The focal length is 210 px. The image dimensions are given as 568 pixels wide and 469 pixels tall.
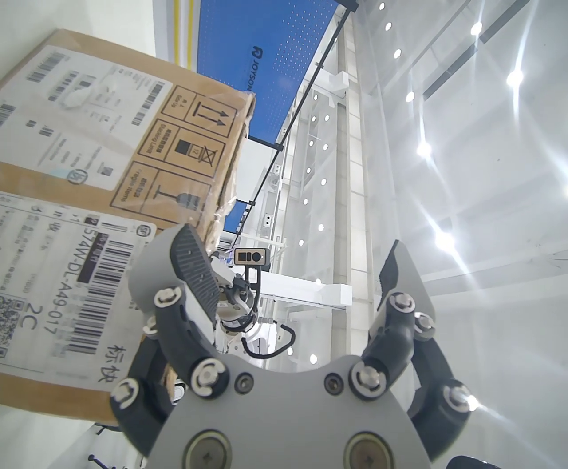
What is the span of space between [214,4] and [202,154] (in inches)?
83.25

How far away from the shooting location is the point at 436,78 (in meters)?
4.379

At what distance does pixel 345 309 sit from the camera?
5.372m

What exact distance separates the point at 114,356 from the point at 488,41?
20.405 feet

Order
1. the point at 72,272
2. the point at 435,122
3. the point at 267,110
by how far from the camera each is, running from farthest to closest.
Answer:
1. the point at 435,122
2. the point at 267,110
3. the point at 72,272

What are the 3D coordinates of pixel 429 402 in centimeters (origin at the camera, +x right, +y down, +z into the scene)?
(4.3, 5.2, 6.1)

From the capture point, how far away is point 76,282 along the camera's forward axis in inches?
3.36

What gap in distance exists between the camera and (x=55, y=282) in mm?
83

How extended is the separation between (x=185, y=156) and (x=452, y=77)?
20.135 ft

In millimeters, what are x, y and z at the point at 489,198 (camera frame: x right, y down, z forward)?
(3328, -595, 3363)

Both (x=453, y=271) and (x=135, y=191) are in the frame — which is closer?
(x=135, y=191)

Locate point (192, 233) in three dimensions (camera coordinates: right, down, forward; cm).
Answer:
(-4.8, 0.0, 10.3)

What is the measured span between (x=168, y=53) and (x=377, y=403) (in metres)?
2.264

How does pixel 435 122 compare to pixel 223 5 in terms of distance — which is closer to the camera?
pixel 223 5

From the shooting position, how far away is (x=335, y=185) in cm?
642.3

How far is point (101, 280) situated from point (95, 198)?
4.0 centimetres

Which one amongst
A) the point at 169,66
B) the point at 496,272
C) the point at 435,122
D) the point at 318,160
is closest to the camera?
the point at 169,66

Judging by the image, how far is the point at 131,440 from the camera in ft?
0.182

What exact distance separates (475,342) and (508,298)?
885 mm

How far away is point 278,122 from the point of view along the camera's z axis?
218.7 centimetres

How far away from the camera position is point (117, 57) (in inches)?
5.02

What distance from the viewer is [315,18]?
56.23 inches
